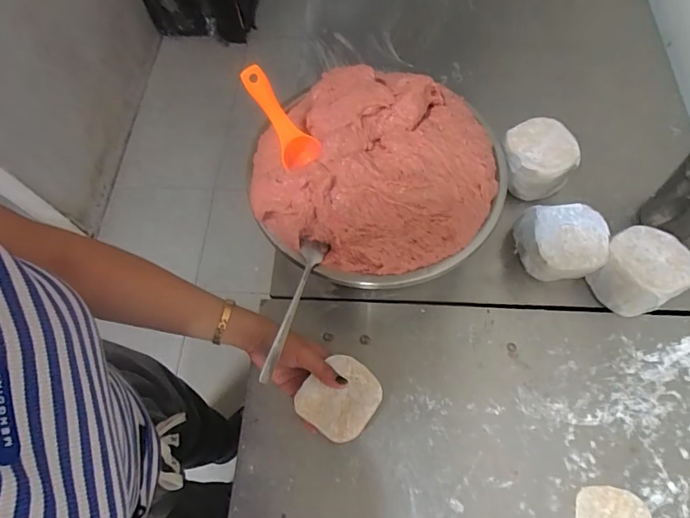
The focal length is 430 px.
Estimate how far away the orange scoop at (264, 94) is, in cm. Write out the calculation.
Edge pixels: (253, 63), (304, 165)
Actual span ≈ 10.9 cm
Span in the image = √((304 − 253)² + (165 − 63)²) = 114 px
Depth = focal length × actual span ÷ span in the image = 430 × 10.9 ÷ 114 = 41.1 cm
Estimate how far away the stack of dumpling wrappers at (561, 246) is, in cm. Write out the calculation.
Edge pixels: (513, 237), (610, 237)
Actual span ≈ 12.0 cm
Span in the image = 610 − 513 = 97 px
Depth = focal length × actual span ÷ span in the image = 430 × 12.0 ÷ 97 = 53.2 cm
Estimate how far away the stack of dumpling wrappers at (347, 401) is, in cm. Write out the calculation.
Edge pixels: (365, 366), (315, 428)
Actual span ≈ 8.7 cm
Span in the image = √((365 − 315)² + (428 − 366)²) = 80 px
Depth = focal length × actual span ÷ span in the image = 430 × 8.7 ÷ 80 = 46.8 cm
